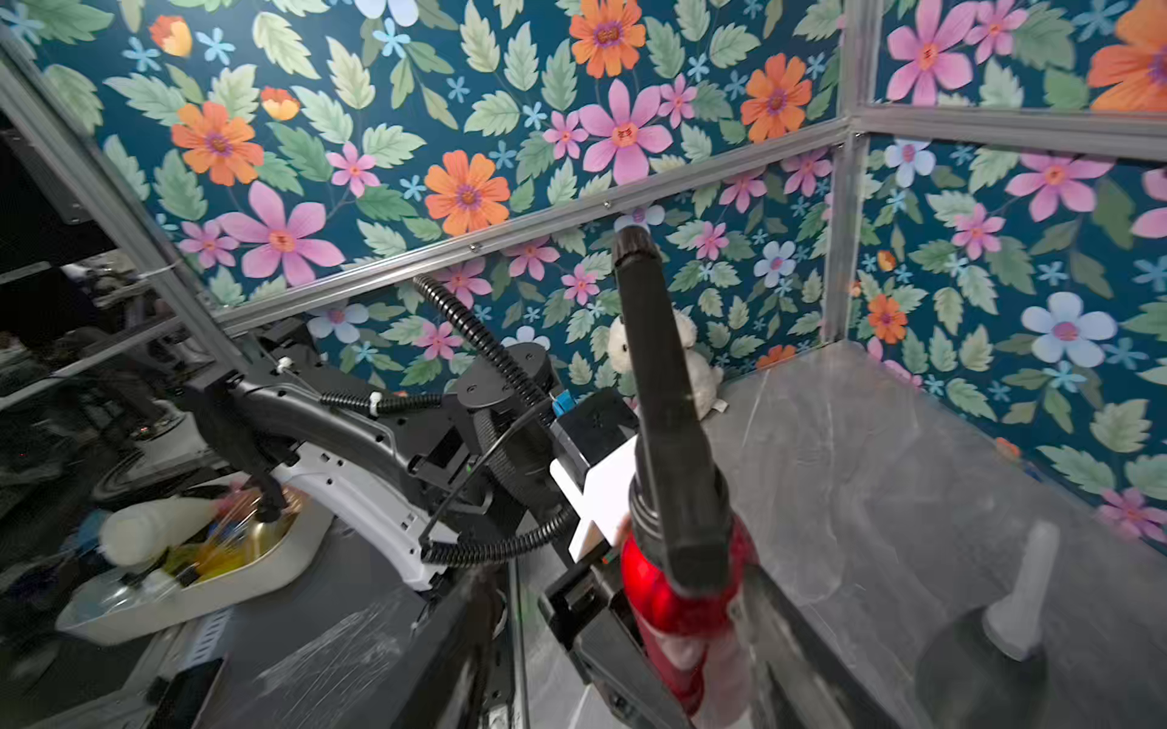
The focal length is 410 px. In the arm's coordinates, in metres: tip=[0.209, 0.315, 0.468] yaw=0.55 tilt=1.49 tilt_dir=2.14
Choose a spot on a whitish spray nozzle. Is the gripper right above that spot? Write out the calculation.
Whitish spray nozzle: pixel (1015, 613)
Going straight down, the gripper lands: below the image
Error right in the image ≈ 0.248 m
Error up in the image ≈ 0.112 m
Image right, in the arm's axes = (cos(yaw), sin(yaw)) = (cos(0.55), sin(0.55)) = (0.853, 0.523)
Image up, in the arm's axes = (-sin(yaw), cos(yaw)) = (-0.523, 0.853)
Move = error right × image right + error up × image up = 0.248 × (0.853, 0.523) + 0.112 × (-0.523, 0.853) = (0.153, 0.225) m
New position = tip + move = (0.209, 0.315) + (0.153, 0.225) = (0.362, 0.540) m
Length of the move = √(0.153² + 0.225²) = 0.272 m
Lined up (within 0.02 m)? 0.272 ≥ 0.02, so no
